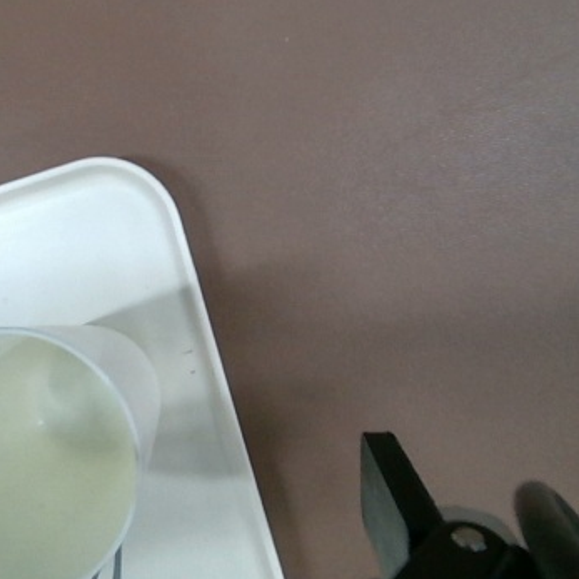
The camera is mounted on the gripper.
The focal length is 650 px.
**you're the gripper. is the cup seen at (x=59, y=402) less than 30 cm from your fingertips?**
Yes

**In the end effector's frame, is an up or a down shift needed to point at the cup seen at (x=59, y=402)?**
Down

